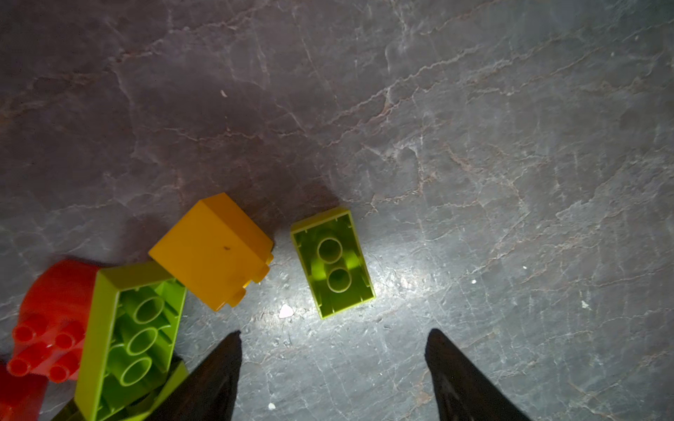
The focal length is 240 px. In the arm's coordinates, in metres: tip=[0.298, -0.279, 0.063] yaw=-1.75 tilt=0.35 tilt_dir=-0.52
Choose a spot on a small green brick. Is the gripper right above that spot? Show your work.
Small green brick: at (332, 262)
Where the gripper would land: (324, 301)
Error right in the picture ≈ 0.003 m
Error up in the picture ≈ 0.021 m
Picture right, in the arm's axes = (cos(yaw), sin(yaw)) = (cos(-1.75), sin(-1.75)) = (-0.178, -0.984)
Picture up, in the arm's axes = (-sin(yaw), cos(yaw)) = (0.984, -0.178)
Move = error right * picture right + error up * picture up = 0.003 * (-0.178, -0.984) + 0.021 * (0.984, -0.178) = (0.020, -0.007) m
Target = tip + move = (0.298, -0.279) + (0.020, -0.007) = (0.318, -0.286) m
Length of the move = sqrt(0.020^2 + (-0.007)^2) = 0.021 m
Lined up (within 0.02 m)? 0.021 >= 0.02, so no
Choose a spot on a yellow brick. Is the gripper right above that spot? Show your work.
Yellow brick: at (211, 252)
Where the gripper would land: (324, 301)
Error right in the picture ≈ -0.051 m
Error up in the picture ≈ 0.031 m
Picture right, in the arm's axes = (cos(yaw), sin(yaw)) = (cos(-1.75), sin(-1.75)) = (-0.178, -0.984)
Picture up, in the arm's axes = (-sin(yaw), cos(yaw)) = (0.984, -0.178)
Move = error right * picture right + error up * picture up = -0.051 * (-0.178, -0.984) + 0.031 * (0.984, -0.178) = (0.040, 0.045) m
Target = tip + move = (0.298, -0.279) + (0.040, 0.045) = (0.338, -0.234) m
Length of the move = sqrt(0.040^2 + 0.045^2) = 0.060 m
Lined up (within 0.02 m)? 0.060 >= 0.02, so no
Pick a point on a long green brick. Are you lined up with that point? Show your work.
Long green brick: at (134, 335)
Where the gripper would land: (324, 301)
Error right in the picture ≈ -0.091 m
Error up in the picture ≈ -0.007 m
Picture right, in the arm's axes = (cos(yaw), sin(yaw)) = (cos(-1.75), sin(-1.75)) = (-0.178, -0.984)
Picture up, in the arm's axes = (-sin(yaw), cos(yaw)) = (0.984, -0.178)
Move = error right * picture right + error up * picture up = -0.091 * (-0.178, -0.984) + (-0.007) * (0.984, -0.178) = (0.009, 0.091) m
Target = tip + move = (0.298, -0.279) + (0.009, 0.091) = (0.307, -0.188) m
Length of the move = sqrt(0.009^2 + 0.091^2) = 0.091 m
Lined up (within 0.02 m)? 0.091 >= 0.02, so no
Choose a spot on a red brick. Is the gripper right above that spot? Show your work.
Red brick: at (54, 310)
Where the gripper would land: (324, 301)
Error right in the picture ≈ -0.131 m
Error up in the picture ≈ 0.004 m
Picture right, in the arm's axes = (cos(yaw), sin(yaw)) = (cos(-1.75), sin(-1.75)) = (-0.178, -0.984)
Picture up, in the arm's axes = (-sin(yaw), cos(yaw)) = (0.984, -0.178)
Move = error right * picture right + error up * picture up = -0.131 * (-0.178, -0.984) + 0.004 * (0.984, -0.178) = (0.027, 0.128) m
Target = tip + move = (0.298, -0.279) + (0.027, 0.128) = (0.325, -0.151) m
Length of the move = sqrt(0.027^2 + 0.128^2) = 0.131 m
Lined up (within 0.02 m)? 0.131 >= 0.02, so no
